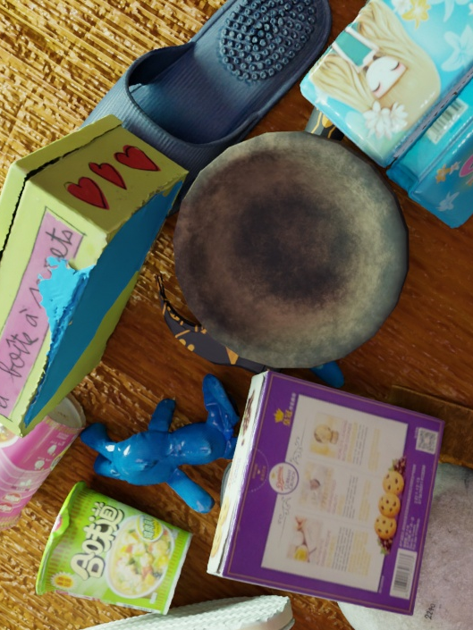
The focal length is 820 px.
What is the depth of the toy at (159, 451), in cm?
67.7
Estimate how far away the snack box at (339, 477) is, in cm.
58.7
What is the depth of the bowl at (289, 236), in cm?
58.2
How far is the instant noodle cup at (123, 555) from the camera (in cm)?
69.5
